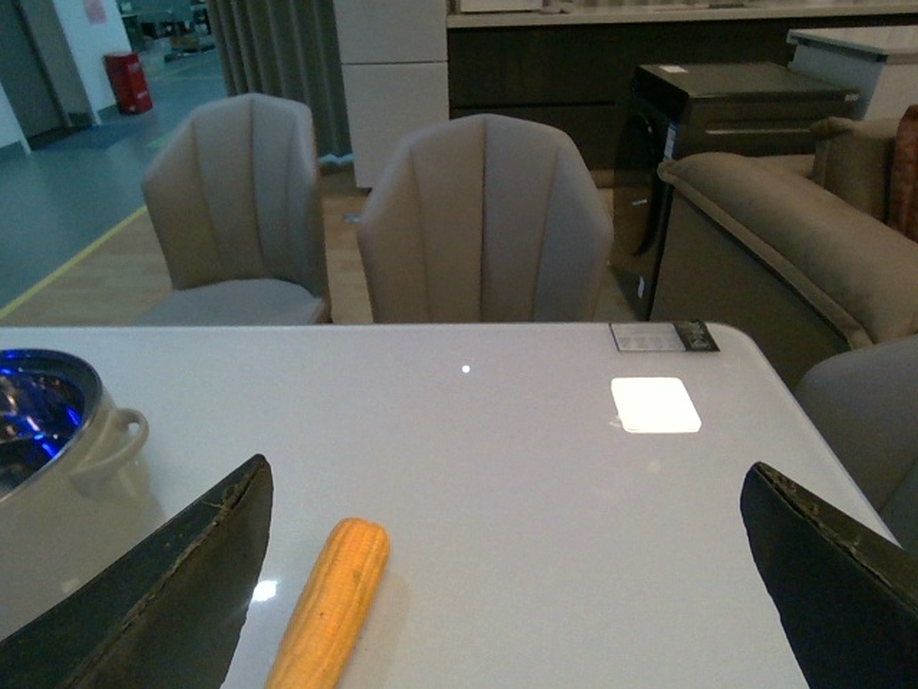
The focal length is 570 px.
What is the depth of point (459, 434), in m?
0.642
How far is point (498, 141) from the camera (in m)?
1.000
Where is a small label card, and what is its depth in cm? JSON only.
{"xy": [664, 336], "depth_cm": 81.1}
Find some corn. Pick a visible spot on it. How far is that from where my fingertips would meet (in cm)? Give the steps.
Where the fingertips would meet: pixel (504, 479), depth: about 10.0 cm
Corn: pixel (330, 603), depth: about 39.7 cm
Forward = object depth - fingertip depth = 39.7 - 10.0 = 29.7 cm
Right of the fingertips: about -9.8 cm
Down from the fingertips: about 15.4 cm
Distance = sqrt(forward^2 + right^2 + down^2) = sqrt(29.7^2 + (-9.8)^2 + 15.4^2) = 34.9 cm
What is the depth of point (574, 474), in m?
0.587
